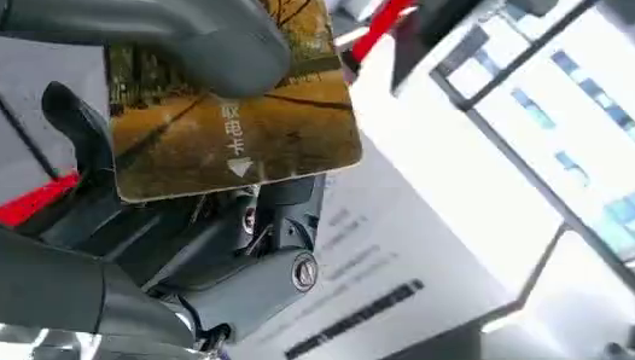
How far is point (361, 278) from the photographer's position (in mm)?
3784

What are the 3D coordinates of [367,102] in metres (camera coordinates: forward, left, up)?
(3.433, -0.317, 0.510)

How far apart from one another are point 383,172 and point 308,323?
168.9 centimetres

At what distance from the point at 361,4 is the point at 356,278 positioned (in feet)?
6.492

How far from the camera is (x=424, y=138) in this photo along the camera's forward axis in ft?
11.605

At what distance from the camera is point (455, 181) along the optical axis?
3.455 metres

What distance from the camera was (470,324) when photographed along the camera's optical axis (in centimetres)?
339.8

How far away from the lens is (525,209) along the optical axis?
12.112 ft

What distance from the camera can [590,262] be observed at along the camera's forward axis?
3.728 m

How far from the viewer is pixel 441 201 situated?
325.6cm

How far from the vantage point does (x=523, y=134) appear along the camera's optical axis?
4010 mm

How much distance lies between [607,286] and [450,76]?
179.2 centimetres

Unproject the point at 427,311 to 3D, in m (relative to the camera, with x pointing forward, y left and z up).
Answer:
(3.563, -0.712, -0.857)

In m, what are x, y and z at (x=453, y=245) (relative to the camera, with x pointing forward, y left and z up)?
(3.227, -0.797, -0.388)

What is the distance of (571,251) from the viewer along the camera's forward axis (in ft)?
12.047
